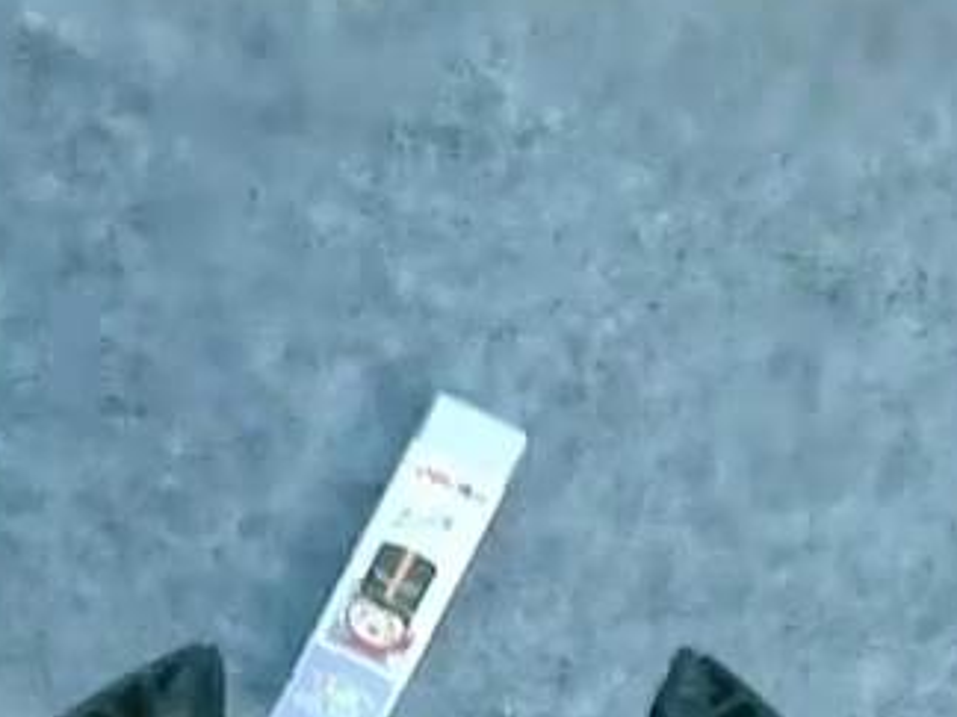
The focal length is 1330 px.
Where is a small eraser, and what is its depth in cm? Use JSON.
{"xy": [423, 532], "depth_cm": 19.9}
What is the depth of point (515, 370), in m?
0.214
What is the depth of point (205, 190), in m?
0.218
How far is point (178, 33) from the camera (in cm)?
21.9
